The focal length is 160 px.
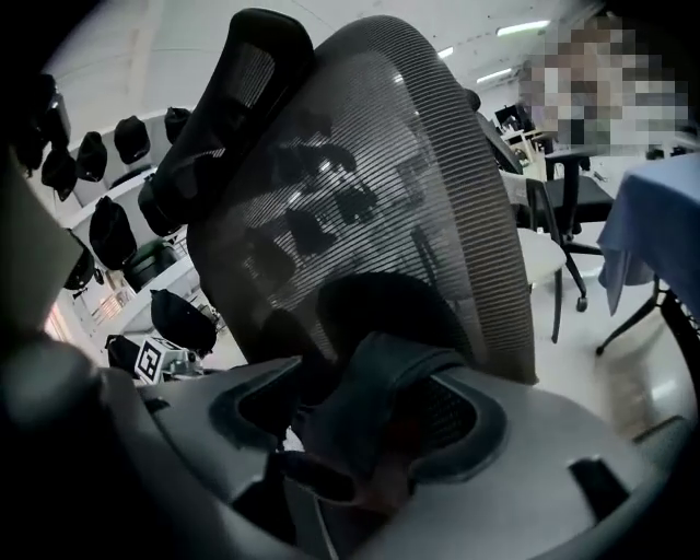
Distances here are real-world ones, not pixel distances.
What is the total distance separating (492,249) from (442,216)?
0.150ft

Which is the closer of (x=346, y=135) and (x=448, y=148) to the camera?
(x=448, y=148)

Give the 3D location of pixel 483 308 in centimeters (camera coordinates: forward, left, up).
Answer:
(11.3, -10.7, -2.5)

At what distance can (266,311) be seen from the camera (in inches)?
8.94

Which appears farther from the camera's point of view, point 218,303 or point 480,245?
point 218,303

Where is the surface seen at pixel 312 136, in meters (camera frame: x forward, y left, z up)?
(0.135, 0.041, 0.145)

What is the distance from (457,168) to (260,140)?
23.4 centimetres

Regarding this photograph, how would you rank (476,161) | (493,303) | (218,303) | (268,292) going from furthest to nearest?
1. (218,303)
2. (268,292)
3. (493,303)
4. (476,161)

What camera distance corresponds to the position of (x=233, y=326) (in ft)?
0.900

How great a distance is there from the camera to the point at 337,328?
176 millimetres

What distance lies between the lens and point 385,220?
0.133 meters

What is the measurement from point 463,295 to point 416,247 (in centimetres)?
5.6

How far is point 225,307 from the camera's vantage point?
272 mm

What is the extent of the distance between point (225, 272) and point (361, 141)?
11.28 inches

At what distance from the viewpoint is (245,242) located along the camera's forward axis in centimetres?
21.4

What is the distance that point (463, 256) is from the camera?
0.112 meters

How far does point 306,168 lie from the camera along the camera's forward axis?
0.150 metres
